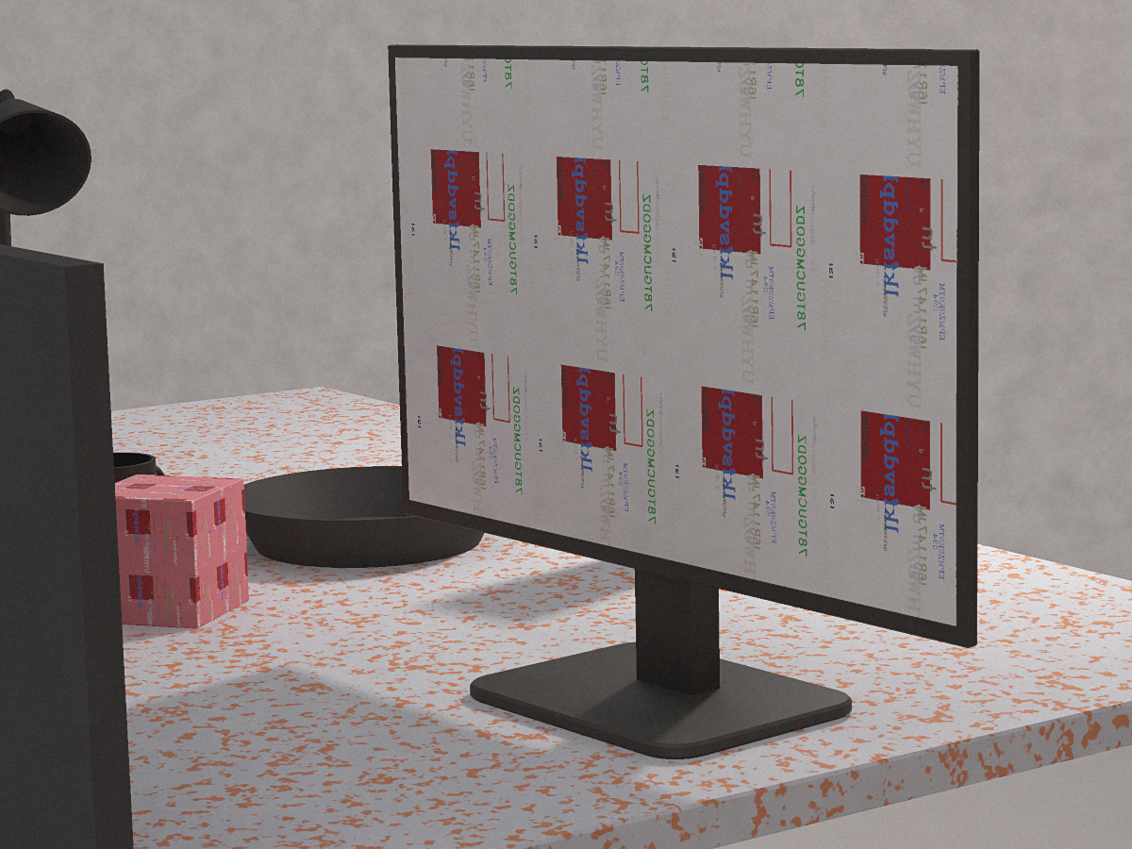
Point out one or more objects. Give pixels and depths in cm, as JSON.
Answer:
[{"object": "pan", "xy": [345, 536], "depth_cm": 213.9}, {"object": "box", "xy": [180, 549], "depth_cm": 195.9}]

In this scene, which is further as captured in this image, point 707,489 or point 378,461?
point 378,461

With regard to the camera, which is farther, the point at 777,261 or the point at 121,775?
the point at 777,261

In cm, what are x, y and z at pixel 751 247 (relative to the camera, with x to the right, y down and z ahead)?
(11.3, -10.8, 160.6)

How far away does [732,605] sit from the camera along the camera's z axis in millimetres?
2003

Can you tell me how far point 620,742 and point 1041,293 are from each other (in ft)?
10.740

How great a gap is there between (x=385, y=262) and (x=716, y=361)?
143.94 inches

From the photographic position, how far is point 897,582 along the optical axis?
5.070 ft

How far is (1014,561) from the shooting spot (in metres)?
2.129

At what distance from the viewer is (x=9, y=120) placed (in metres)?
2.529

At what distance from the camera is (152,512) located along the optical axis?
6.433ft

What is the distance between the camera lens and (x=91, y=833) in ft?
4.280

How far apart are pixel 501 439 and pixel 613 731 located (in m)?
0.268

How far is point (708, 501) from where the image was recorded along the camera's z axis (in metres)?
1.665

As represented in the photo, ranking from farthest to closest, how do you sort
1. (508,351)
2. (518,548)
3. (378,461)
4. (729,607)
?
(378,461)
(518,548)
(729,607)
(508,351)

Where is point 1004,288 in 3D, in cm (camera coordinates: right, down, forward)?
(80.0, -24.9, 479.7)

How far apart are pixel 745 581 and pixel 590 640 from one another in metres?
0.279

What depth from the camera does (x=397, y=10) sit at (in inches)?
203.15
